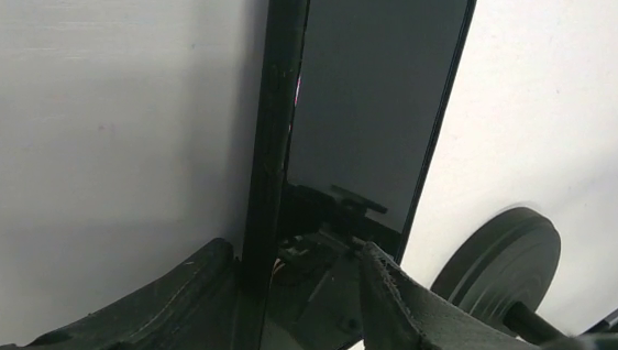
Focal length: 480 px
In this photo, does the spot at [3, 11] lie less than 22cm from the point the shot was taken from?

Yes.

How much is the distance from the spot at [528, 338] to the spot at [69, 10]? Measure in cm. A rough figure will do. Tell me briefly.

Looks like 26cm.

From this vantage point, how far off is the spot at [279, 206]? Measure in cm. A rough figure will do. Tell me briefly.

I'd estimate 13cm.

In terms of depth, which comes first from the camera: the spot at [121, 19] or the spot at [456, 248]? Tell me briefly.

I'd say the spot at [121, 19].

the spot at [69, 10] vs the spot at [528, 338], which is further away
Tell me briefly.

I think the spot at [528, 338].

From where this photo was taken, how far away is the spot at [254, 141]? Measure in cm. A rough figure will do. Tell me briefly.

About 13cm.

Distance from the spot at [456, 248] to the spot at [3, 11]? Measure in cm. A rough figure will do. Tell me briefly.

Just about 21cm.

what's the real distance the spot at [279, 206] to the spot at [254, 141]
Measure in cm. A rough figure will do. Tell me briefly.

Around 2cm, point to point.

